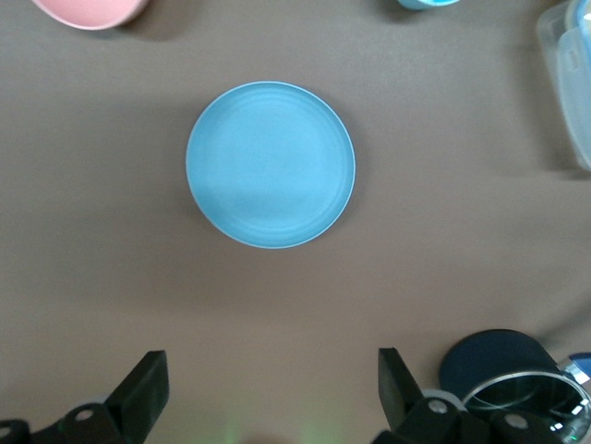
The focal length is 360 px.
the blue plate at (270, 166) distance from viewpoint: 44.0 centimetres
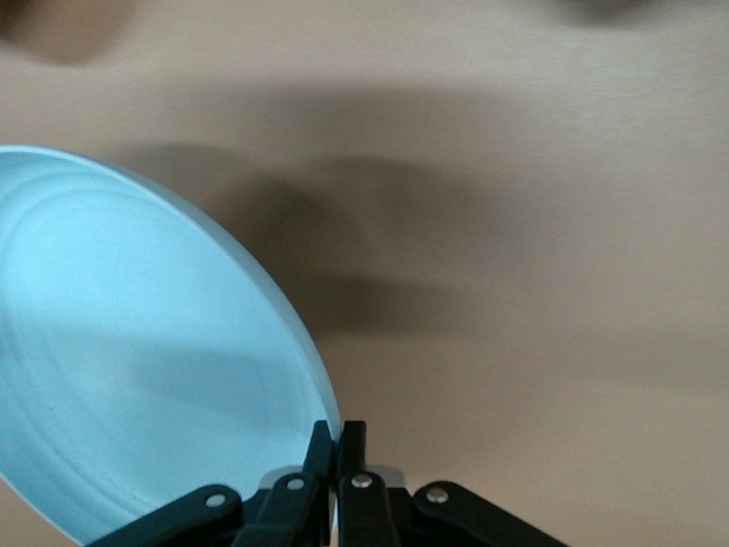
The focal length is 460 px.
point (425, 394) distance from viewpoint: 27.4 centimetres
